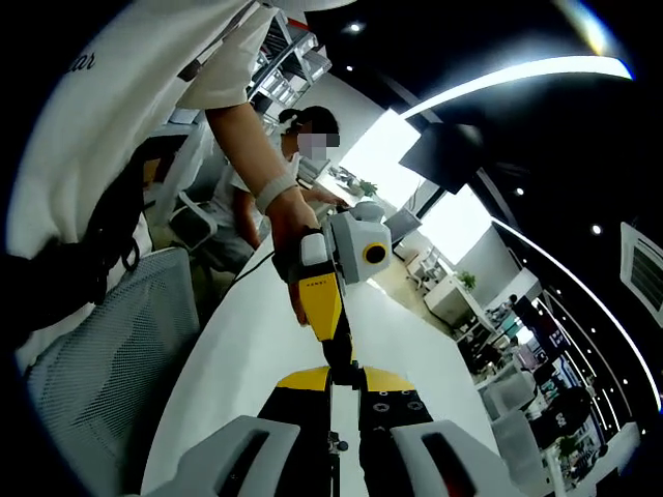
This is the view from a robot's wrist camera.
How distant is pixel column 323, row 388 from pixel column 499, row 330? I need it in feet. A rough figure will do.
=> 16
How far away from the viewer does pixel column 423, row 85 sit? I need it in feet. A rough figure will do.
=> 8
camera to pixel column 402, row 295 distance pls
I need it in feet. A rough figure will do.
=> 12
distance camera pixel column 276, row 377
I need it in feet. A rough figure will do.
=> 1
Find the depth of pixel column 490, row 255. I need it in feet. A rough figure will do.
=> 16
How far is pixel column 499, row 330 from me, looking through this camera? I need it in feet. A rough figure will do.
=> 11
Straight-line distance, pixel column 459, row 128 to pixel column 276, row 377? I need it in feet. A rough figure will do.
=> 4
